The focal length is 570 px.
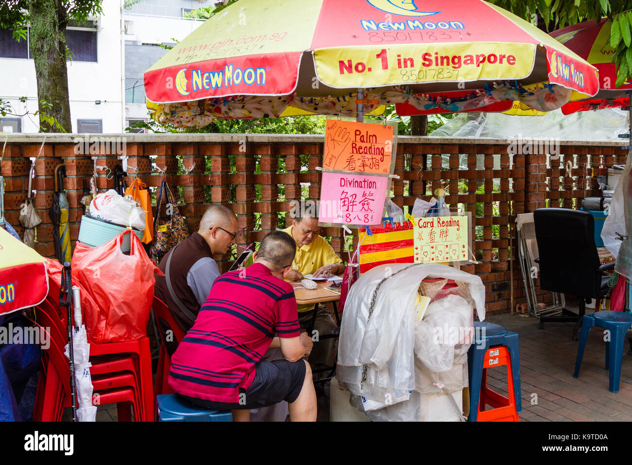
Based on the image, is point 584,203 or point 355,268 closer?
point 355,268

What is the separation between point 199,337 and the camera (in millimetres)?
3045

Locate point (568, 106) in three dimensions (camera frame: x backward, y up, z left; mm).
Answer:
(-5875, 1290, -2583)

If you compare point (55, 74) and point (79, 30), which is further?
point (79, 30)

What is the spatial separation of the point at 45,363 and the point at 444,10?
310cm

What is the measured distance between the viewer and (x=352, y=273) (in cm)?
389

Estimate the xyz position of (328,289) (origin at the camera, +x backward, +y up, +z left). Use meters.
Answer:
(-4.08, -0.41, -0.09)

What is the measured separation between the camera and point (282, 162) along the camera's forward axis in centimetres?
580

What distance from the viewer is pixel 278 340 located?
348cm

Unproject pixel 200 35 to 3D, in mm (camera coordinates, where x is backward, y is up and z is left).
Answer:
(-3740, 1283, 755)

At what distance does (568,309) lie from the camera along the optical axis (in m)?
7.04

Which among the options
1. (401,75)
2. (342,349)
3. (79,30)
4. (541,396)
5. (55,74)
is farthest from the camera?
(79,30)

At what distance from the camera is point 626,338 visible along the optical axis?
556 cm

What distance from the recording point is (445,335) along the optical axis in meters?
3.28

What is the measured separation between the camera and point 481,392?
3.90 meters

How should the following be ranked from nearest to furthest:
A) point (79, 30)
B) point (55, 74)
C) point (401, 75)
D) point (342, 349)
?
point (401, 75)
point (342, 349)
point (55, 74)
point (79, 30)

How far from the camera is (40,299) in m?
2.89

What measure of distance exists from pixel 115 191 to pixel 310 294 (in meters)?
1.56

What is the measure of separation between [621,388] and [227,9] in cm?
420

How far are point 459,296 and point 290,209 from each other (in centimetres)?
194

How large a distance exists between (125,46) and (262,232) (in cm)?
1769

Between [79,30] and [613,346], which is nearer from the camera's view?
[613,346]

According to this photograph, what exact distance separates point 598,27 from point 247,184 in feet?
11.4
